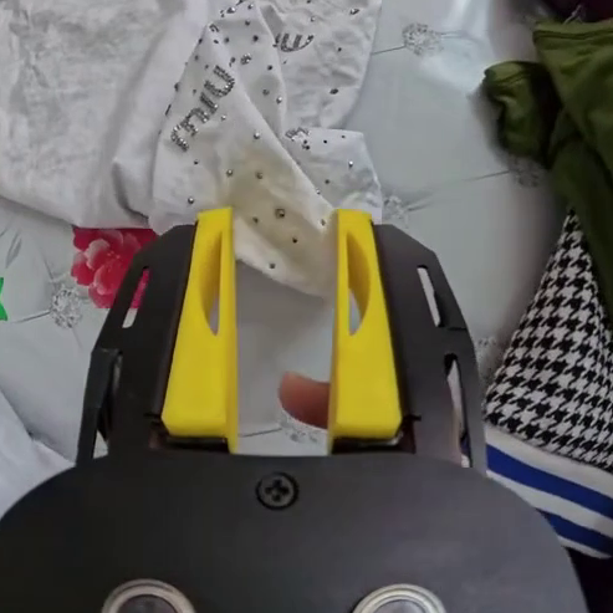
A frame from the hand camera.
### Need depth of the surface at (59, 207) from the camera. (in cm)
26.2cm

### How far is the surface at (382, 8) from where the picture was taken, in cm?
24.6cm

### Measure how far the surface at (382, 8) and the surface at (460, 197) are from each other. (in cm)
19.6cm

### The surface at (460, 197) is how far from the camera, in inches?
10.2in

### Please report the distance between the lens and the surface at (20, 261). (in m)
0.271m

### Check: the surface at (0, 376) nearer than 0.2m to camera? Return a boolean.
False

